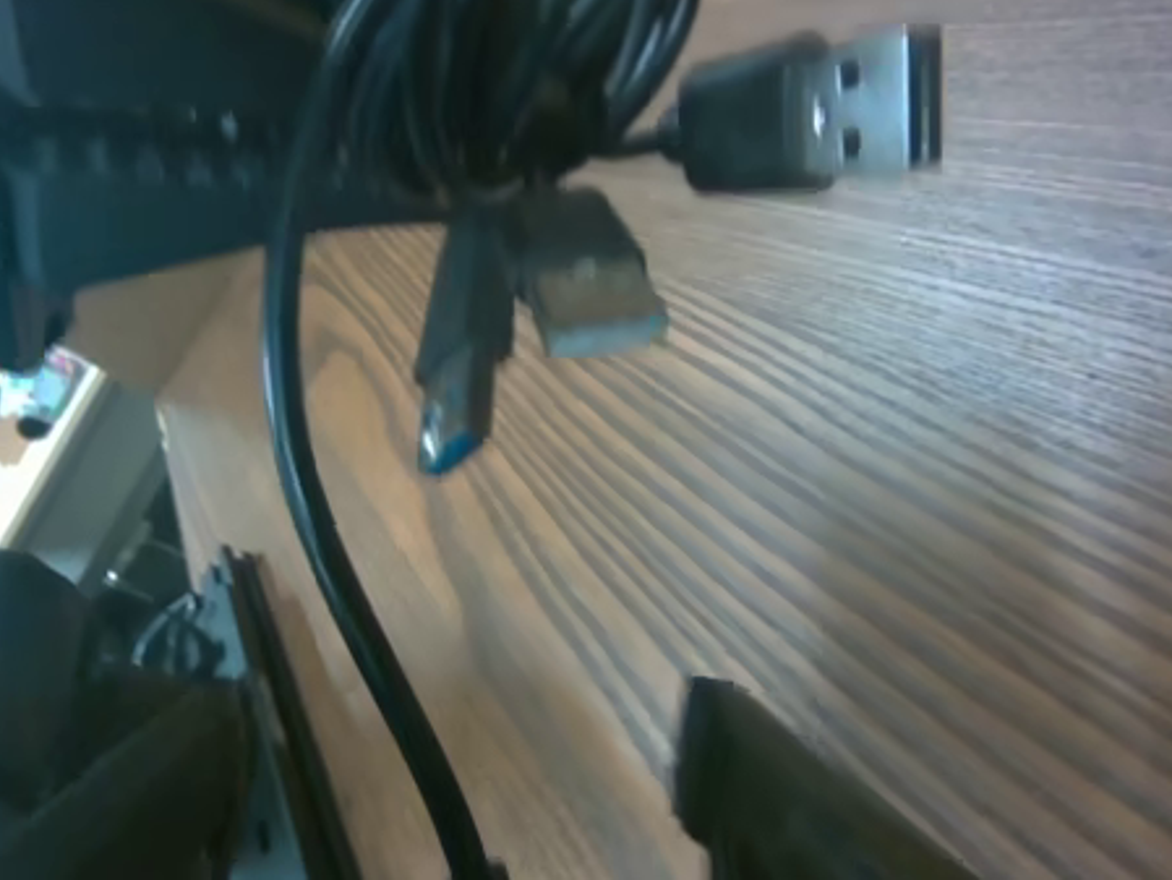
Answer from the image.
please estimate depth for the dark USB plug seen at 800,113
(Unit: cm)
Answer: 8
